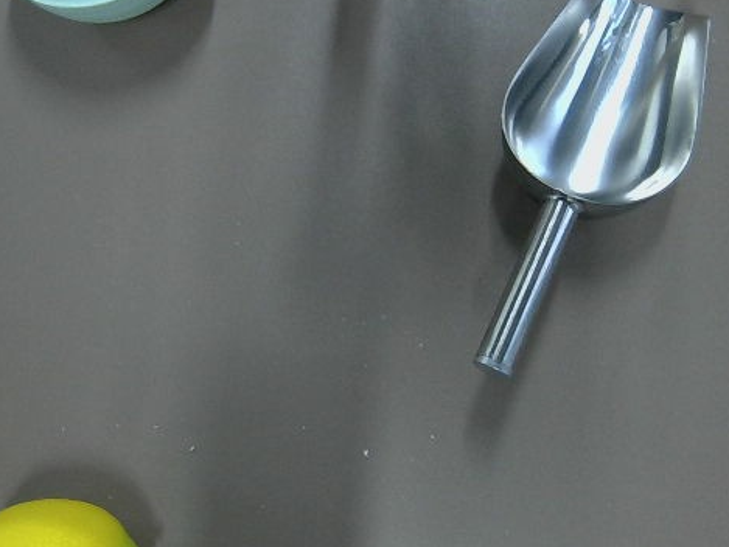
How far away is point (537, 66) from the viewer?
397 mm

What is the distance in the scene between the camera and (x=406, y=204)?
420 millimetres

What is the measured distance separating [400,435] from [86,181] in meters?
0.243

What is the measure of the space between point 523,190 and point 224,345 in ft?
0.633

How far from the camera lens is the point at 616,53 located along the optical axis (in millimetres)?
411

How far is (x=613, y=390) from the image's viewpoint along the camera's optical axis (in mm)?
395

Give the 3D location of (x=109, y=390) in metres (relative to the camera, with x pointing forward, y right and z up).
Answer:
(0.409, -0.148, -0.068)

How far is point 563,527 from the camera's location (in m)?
0.384

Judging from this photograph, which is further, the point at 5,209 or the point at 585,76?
the point at 5,209

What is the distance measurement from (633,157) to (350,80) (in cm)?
16.6

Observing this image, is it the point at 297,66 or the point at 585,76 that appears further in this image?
the point at 297,66

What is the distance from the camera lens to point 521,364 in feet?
1.313

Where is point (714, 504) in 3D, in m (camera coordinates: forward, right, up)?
(0.383, 0.181, -0.120)

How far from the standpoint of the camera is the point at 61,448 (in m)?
0.404

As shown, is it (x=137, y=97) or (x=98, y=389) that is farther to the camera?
(x=137, y=97)

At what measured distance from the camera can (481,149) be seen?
423 millimetres

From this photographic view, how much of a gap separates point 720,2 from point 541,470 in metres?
0.288

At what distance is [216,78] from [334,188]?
0.338ft

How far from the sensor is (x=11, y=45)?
452mm

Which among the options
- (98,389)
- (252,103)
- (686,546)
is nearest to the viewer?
(686,546)

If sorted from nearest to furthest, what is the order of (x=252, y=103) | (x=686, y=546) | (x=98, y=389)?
(x=686, y=546) → (x=98, y=389) → (x=252, y=103)

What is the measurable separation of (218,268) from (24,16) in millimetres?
215

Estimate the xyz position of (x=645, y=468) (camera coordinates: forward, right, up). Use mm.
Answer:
(387, 148, -103)
